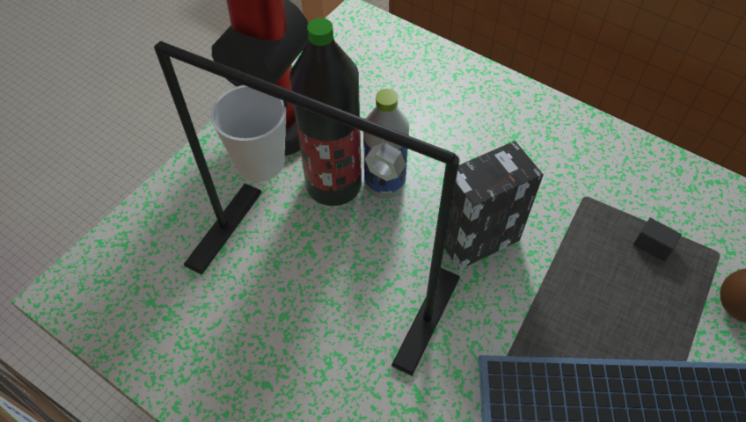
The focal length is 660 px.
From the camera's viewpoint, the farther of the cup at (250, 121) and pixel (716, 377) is pixel (716, 377).
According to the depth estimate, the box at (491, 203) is 0.82 metres from the camera.
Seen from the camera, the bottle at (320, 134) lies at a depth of 0.87 metres.
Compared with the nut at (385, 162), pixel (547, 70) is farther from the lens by 0.70 metres.
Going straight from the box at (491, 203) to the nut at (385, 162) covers 0.25 metres.
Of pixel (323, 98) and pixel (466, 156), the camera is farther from pixel (466, 156).
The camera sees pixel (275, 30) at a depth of 0.88 metres.
